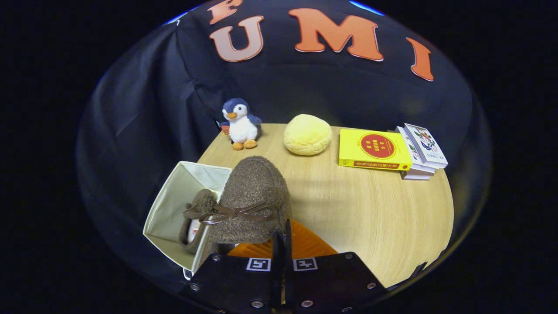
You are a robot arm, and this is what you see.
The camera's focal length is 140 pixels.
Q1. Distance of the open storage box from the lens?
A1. 26.6 cm

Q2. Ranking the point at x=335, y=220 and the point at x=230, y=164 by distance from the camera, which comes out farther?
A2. the point at x=230, y=164

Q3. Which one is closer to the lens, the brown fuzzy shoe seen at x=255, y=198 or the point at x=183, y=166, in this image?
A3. the brown fuzzy shoe seen at x=255, y=198

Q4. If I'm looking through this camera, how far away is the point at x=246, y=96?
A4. 68.1 cm

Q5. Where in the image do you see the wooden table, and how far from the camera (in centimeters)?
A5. x=362, y=209, 34.0 cm

